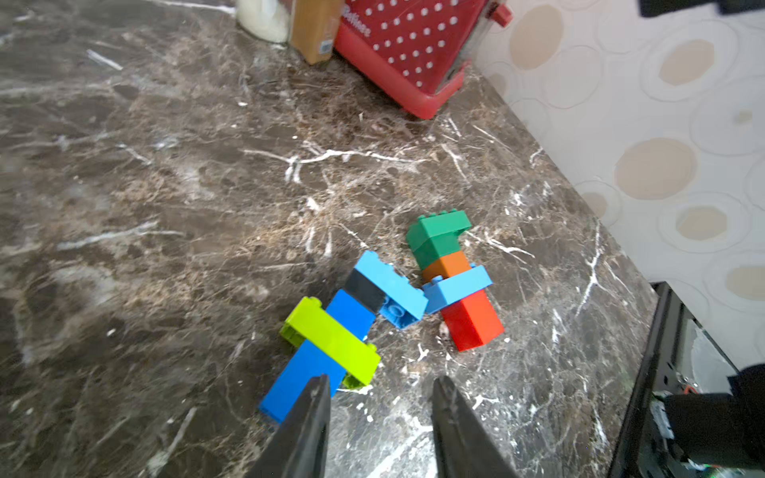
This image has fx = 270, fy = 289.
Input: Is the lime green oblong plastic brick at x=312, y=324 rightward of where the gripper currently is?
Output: No
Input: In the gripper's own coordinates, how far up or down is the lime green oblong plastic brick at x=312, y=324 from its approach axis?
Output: The gripper's vertical error to the lime green oblong plastic brick at x=312, y=324, expressed in its own frame, is 3.4 centimeters down.
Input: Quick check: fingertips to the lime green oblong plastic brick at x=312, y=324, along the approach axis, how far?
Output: The lime green oblong plastic brick at x=312, y=324: 6.6 centimeters.
